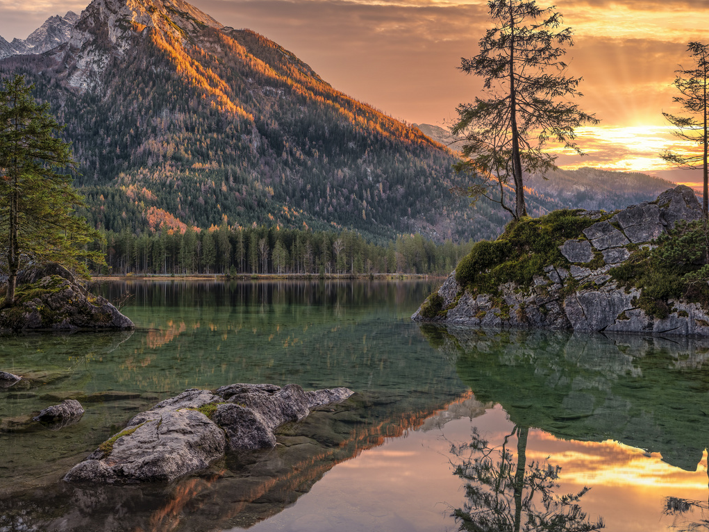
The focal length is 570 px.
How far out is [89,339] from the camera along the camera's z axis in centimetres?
2423

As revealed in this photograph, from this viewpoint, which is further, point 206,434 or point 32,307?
point 32,307

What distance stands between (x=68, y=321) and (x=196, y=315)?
11.6 m

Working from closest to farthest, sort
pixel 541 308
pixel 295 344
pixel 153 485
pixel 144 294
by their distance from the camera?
pixel 153 485 → pixel 295 344 → pixel 541 308 → pixel 144 294

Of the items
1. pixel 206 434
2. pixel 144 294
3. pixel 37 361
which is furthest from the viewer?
pixel 144 294

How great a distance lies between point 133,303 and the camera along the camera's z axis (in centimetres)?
5088

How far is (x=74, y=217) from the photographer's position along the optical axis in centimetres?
2885

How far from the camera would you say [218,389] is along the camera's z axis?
12846 mm

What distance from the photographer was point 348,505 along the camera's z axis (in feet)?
25.4

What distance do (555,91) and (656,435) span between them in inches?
1150

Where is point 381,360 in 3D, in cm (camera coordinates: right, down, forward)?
(91, 343, 2105)

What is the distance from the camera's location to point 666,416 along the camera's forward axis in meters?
13.3

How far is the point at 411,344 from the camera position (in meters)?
25.5

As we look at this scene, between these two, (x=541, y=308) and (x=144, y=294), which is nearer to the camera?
(x=541, y=308)

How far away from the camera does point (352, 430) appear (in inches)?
459

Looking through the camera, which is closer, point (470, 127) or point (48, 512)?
point (48, 512)

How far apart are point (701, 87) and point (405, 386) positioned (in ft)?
88.1

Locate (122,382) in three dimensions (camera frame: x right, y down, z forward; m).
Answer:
(-6.51, 3.27, 15.32)

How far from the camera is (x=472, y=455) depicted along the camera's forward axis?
10.2m

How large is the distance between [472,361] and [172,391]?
35.4 feet

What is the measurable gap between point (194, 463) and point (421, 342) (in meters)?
17.9

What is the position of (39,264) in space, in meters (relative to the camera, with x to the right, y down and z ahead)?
(-17.11, -0.04, 29.21)

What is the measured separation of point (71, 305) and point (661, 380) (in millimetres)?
25709
